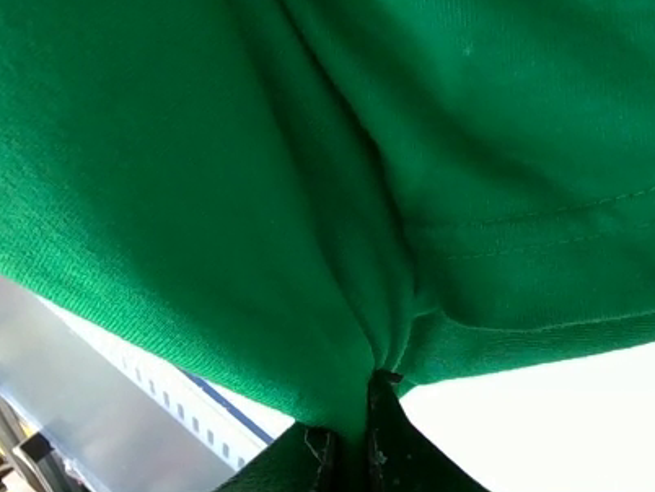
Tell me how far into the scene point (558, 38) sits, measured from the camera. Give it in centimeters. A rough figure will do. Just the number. 9
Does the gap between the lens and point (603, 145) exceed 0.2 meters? no
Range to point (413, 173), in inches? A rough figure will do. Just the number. 5
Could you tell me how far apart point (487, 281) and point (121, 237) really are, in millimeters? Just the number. 66
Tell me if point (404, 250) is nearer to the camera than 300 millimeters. yes
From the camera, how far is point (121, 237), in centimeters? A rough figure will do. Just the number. 9
